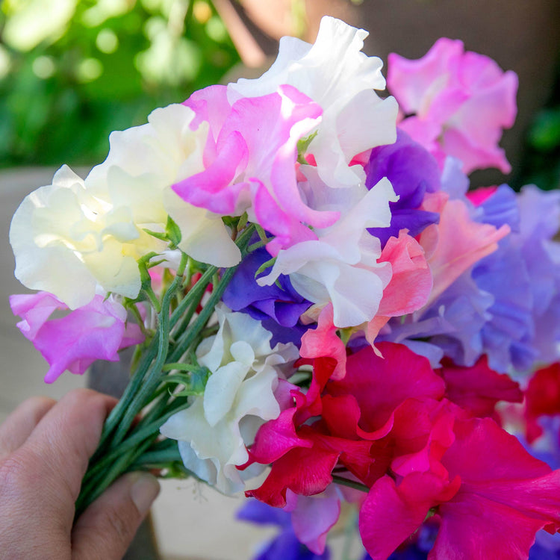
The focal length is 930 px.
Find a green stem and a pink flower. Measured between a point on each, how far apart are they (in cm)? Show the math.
Green stem: at (157, 362), depth ≈ 31.9 cm
Pink flower: at (255, 160), depth ≈ 28.9 cm
Offset across the image ≈ 7.4 cm
Depth offset = 31.9 - 28.9 = 3.0 cm
Distance = sqrt(offset across the image^2 + depth offset^2) = sqrt(7.4^2 + 3.0^2) = 8.0 cm
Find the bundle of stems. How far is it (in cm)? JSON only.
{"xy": [161, 374], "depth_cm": 33.0}
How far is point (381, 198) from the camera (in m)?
0.285
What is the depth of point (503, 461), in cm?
31.0
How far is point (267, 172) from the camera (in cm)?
28.4
